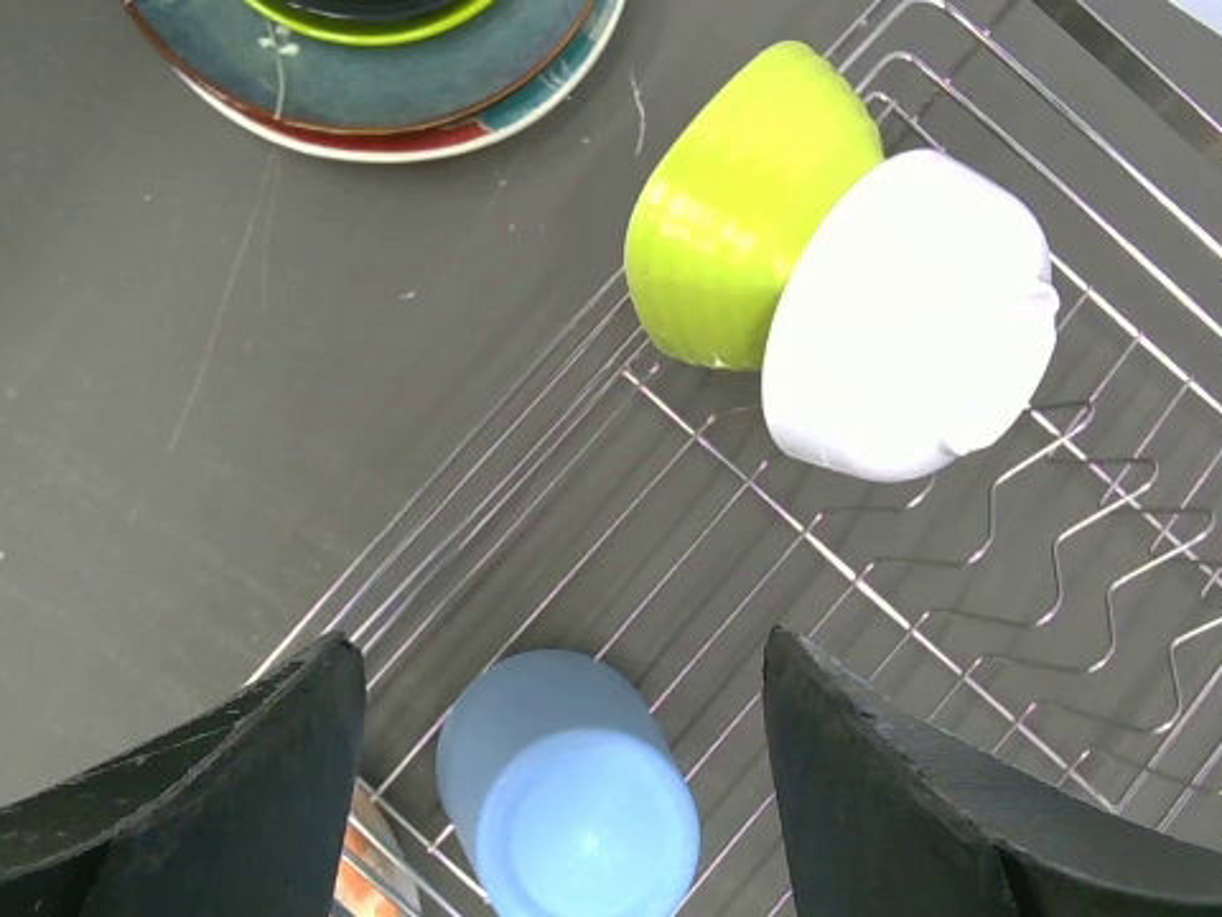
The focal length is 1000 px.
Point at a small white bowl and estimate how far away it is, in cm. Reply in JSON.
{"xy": [912, 332], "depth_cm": 29.4}
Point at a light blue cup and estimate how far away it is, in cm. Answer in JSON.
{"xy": [568, 803], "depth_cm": 26.4}
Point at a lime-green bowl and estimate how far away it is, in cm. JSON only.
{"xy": [744, 189], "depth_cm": 29.9}
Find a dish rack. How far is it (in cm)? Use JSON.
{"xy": [1134, 597], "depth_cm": 44.6}
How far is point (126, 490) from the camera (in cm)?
41.0
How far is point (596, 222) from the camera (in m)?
0.441
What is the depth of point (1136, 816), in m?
0.436
